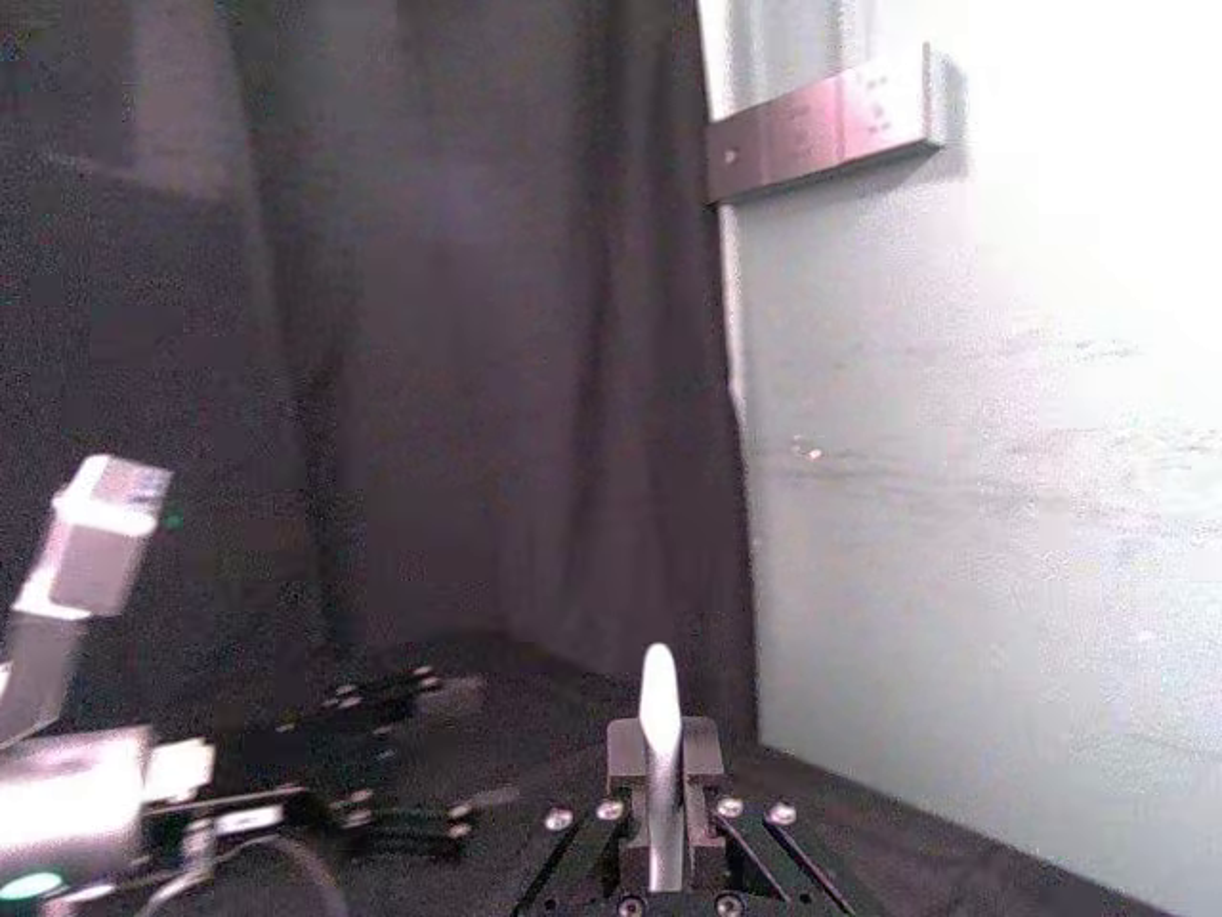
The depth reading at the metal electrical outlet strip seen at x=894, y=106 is 69.4 cm.
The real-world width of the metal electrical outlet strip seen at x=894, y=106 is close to 9.4 cm.
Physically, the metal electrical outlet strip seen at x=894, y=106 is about 26.5 cm in length.
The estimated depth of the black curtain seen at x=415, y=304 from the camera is 79.8 cm.
